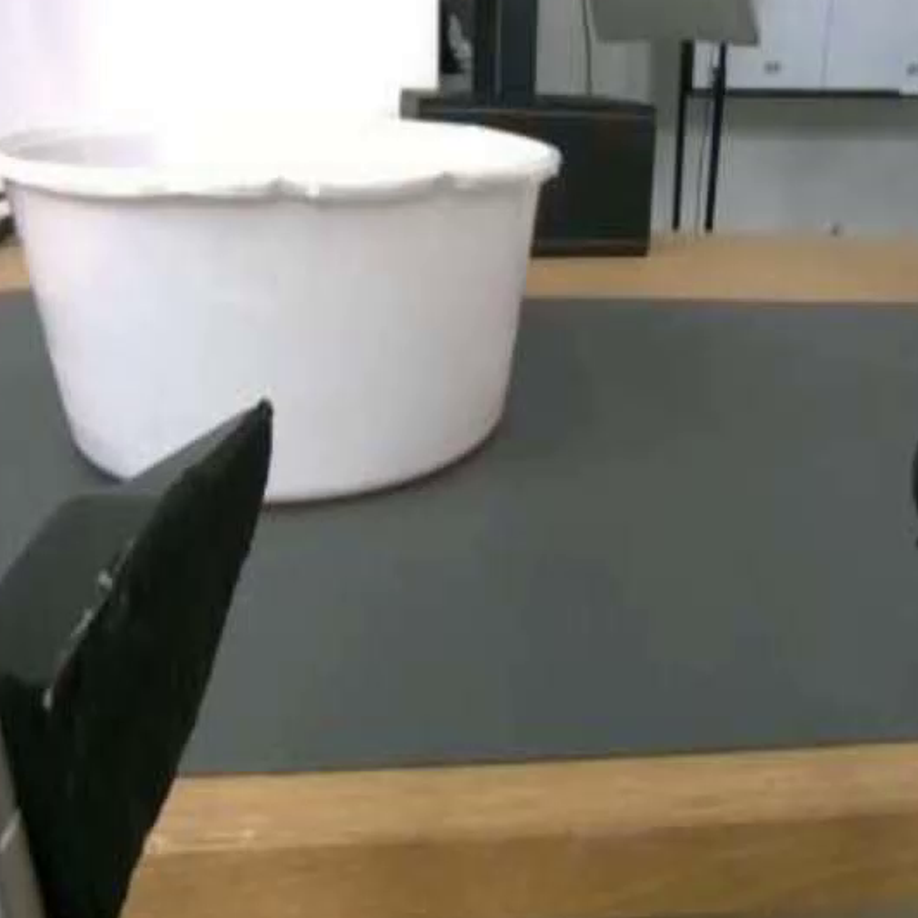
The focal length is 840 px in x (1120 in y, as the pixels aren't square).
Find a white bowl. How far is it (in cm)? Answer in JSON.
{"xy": [328, 275], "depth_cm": 28.4}
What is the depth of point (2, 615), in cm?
8.5
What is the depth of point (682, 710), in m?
0.237
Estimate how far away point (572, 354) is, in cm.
48.7
